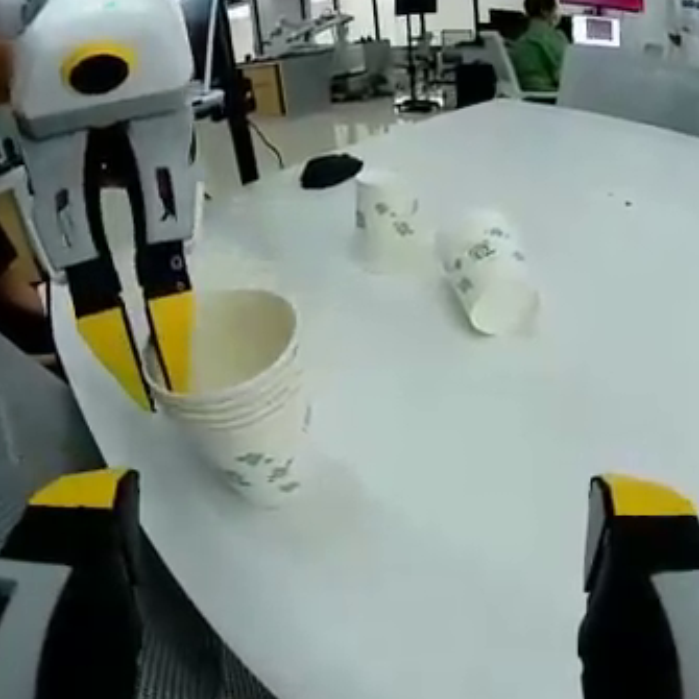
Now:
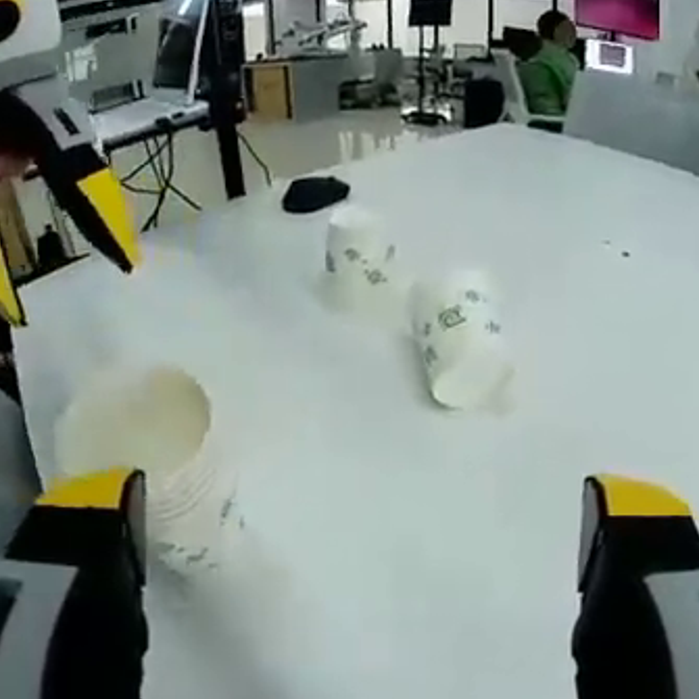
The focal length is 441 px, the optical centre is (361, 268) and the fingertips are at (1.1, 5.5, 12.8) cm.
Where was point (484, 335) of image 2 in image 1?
[511, 264]
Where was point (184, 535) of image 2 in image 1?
[272, 440]
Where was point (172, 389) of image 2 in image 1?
[250, 300]
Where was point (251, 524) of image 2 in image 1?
[316, 441]
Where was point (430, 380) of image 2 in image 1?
[467, 308]
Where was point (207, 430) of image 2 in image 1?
[293, 333]
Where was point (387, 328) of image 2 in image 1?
[418, 272]
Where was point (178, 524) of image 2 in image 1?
[266, 426]
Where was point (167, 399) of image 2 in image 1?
[246, 308]
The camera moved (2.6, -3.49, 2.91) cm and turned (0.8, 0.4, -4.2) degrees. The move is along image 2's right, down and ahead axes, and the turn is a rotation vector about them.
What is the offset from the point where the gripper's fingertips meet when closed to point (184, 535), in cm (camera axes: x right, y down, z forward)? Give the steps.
In image 1: (272, 440)
Lens distortion: too large to triangulate
Depth by eye ≈ 15.0 cm
Right of the camera ≈ -7.5 cm
Down from the camera ≈ 11.3 cm
From the fingertips = (right, down, depth) - fingertips = (-7.5, 11.3, 15.0) - (1.1, 5.5, 12.8) = (-8.6, 5.8, 2.2) cm
Between the fingers? no
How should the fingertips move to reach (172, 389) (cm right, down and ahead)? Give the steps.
In image 1: (250, 300)
Lens distortion: too large to triangulate
Depth by eye ≈ 17.8 cm
Right of the camera ≈ -8.4 cm
Down from the camera ≈ 5.4 cm
From the fingertips = (right, down, depth) - fingertips = (-8.4, 5.4, 17.8) - (1.1, 5.5, 12.8) = (-9.5, -0.1, 5.0) cm
Between the fingers? no
